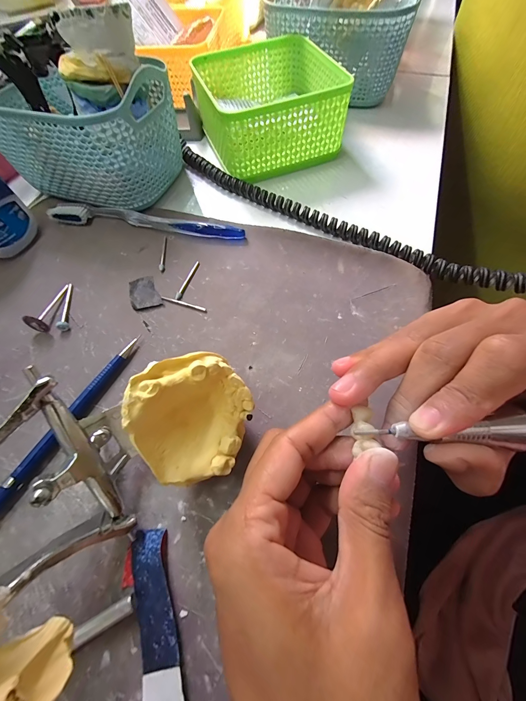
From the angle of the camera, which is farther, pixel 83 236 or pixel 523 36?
pixel 523 36

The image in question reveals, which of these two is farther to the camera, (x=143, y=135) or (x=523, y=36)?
(x=523, y=36)

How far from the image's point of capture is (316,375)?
0.192m

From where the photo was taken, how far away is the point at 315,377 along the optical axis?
19.2 cm

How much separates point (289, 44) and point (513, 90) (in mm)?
340

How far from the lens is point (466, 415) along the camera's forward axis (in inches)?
4.20

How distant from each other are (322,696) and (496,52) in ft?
2.238

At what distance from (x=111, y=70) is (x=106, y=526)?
32.1 centimetres

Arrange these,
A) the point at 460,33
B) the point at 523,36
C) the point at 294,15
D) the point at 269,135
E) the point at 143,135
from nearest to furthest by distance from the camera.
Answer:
1. the point at 143,135
2. the point at 269,135
3. the point at 294,15
4. the point at 523,36
5. the point at 460,33

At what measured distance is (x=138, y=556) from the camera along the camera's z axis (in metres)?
0.146

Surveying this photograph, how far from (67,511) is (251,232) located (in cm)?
24.1

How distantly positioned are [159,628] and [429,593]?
34.6 cm

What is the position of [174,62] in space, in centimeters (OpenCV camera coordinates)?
(-10.0, -32.7, 31.9)

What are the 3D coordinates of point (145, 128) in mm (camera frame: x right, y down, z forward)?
(-98, -184, 233)

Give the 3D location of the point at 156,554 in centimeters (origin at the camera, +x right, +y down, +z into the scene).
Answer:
(-5.4, 10.4, 14.2)

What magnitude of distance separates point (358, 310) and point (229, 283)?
0.345 feet

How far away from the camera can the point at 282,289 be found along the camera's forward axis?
22.8cm

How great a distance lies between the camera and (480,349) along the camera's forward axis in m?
0.107

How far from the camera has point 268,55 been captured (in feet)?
1.015

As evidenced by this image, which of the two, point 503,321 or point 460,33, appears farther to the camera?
point 460,33

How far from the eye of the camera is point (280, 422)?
17.9cm

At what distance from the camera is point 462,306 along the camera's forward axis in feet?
0.486

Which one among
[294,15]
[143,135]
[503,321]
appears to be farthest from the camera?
[294,15]
